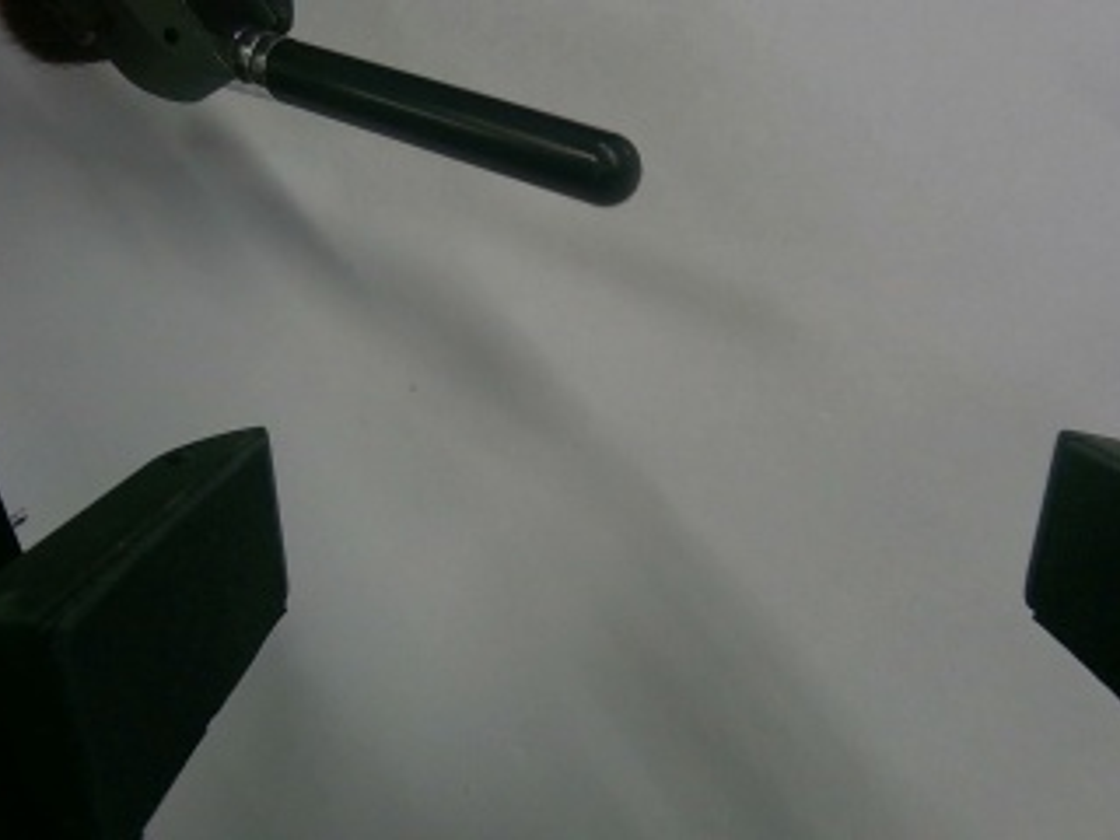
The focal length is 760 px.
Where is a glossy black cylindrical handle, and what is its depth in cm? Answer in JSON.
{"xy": [561, 155], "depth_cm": 12.5}
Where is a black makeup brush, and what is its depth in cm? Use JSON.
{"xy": [187, 43], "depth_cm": 13.8}
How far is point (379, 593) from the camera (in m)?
0.155
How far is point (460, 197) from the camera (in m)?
0.194
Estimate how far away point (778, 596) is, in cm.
15.5
